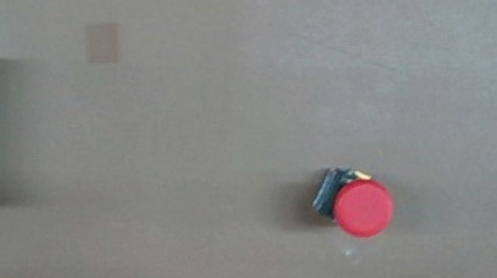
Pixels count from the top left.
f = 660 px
estimated depth of the red button near 362,202:
43 centimeters
width across the red button near 362,202:
4 centimeters
